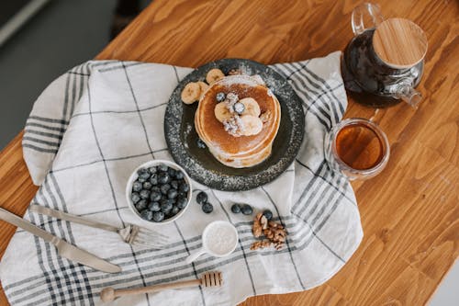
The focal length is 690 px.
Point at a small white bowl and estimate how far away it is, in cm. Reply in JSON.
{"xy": [136, 175], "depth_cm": 96.9}
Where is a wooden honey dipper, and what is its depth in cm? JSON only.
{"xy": [202, 281], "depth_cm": 95.7}
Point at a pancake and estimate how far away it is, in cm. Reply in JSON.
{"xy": [240, 143], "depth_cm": 96.1}
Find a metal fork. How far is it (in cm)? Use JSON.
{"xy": [125, 232], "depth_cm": 96.7}
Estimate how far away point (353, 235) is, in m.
0.964
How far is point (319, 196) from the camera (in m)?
0.977
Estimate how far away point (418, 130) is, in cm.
100.8
